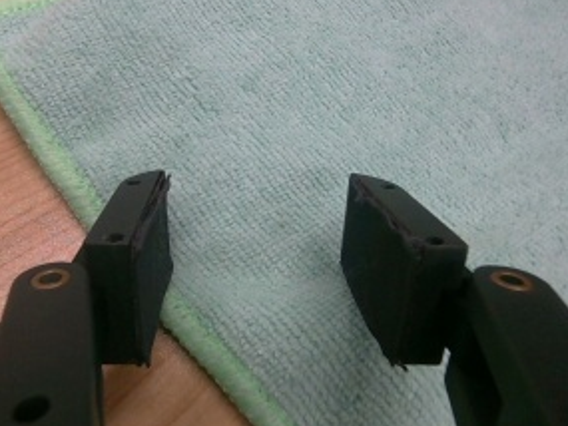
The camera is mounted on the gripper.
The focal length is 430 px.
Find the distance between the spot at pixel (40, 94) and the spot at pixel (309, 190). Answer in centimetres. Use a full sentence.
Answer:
The distance of the spot at pixel (40, 94) from the spot at pixel (309, 190) is about 7.9 centimetres.
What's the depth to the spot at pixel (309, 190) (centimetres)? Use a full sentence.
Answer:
The distance between the lens and the spot at pixel (309, 190) is 11.5 centimetres.
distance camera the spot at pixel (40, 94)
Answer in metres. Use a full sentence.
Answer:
The camera is separated from the spot at pixel (40, 94) by 0.113 metres.
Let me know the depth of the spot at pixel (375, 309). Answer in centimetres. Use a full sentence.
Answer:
The range from the camera to the spot at pixel (375, 309) is 8.8 centimetres.
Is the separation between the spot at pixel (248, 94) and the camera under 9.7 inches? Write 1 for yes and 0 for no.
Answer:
1
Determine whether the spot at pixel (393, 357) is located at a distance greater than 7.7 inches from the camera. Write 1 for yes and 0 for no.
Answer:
0
